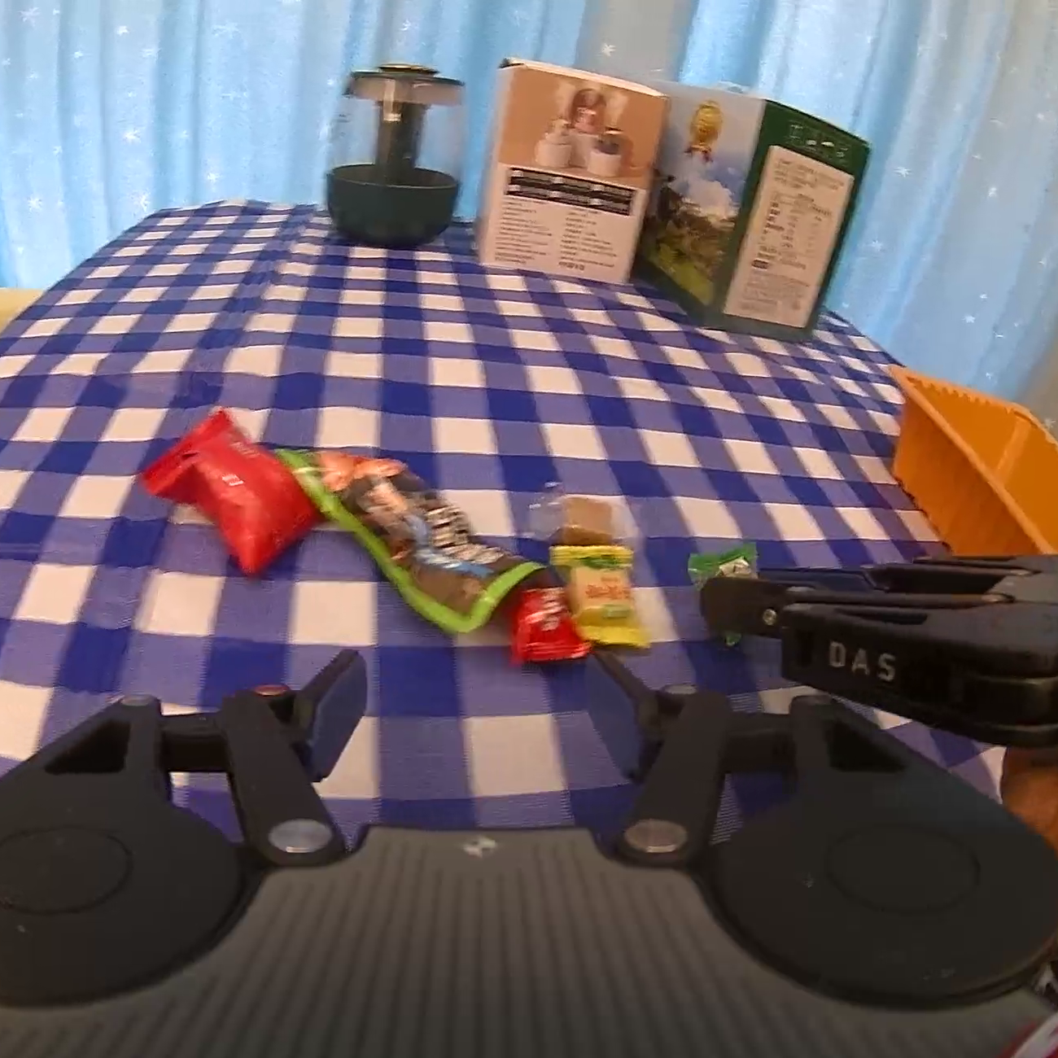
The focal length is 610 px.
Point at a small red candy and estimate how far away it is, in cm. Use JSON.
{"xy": [544, 631], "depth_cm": 19.7}
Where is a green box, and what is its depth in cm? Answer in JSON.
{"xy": [755, 219], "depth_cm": 40.1}
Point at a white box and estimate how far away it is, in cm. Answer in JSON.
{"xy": [568, 179], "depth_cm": 44.8}
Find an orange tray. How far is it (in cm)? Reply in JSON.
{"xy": [985, 481], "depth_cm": 24.8}
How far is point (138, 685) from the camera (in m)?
0.169
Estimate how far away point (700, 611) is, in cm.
23.2
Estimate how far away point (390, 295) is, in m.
0.414
